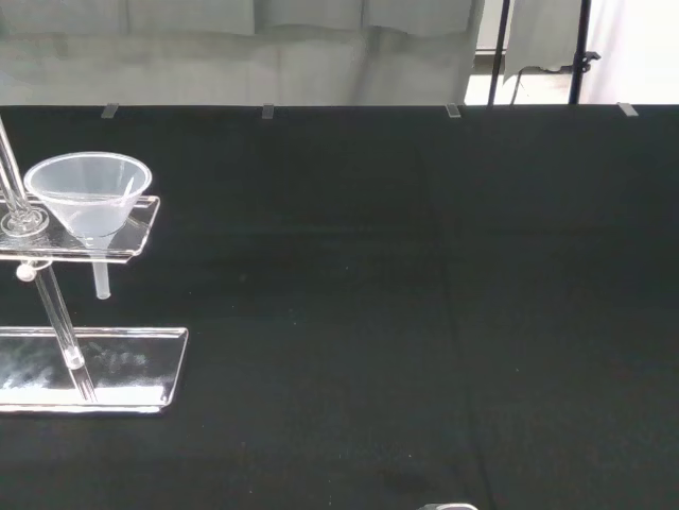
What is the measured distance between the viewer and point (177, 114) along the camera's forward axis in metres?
1.030

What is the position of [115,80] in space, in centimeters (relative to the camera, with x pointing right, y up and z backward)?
(-40.6, 31.5, -116.7)

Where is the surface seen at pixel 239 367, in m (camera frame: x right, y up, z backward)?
(-0.101, -0.109, -0.636)

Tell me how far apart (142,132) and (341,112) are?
0.309m

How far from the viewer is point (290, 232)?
80.4 centimetres

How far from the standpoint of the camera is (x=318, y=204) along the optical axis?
84.8 cm

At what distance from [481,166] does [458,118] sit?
14.1 centimetres

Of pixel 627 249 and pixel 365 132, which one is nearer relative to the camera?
pixel 627 249

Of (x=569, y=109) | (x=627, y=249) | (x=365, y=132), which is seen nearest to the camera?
(x=627, y=249)

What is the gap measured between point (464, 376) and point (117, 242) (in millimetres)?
345

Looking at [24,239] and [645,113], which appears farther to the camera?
[645,113]

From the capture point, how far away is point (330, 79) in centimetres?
118.2

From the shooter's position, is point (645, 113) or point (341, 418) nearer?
point (341, 418)

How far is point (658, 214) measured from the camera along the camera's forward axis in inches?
33.29

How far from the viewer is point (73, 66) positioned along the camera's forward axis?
114.9 cm

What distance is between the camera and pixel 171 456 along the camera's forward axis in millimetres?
560

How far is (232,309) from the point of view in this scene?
2.285 feet

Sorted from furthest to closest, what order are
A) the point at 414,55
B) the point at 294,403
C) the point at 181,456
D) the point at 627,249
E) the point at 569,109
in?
the point at 414,55, the point at 569,109, the point at 627,249, the point at 294,403, the point at 181,456

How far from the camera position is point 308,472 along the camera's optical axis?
55.1cm

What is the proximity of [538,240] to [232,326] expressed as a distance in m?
0.386

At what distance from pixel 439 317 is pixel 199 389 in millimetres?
259

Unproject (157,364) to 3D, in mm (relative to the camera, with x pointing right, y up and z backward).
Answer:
(-180, -106, -634)

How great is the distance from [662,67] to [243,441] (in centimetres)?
108.2
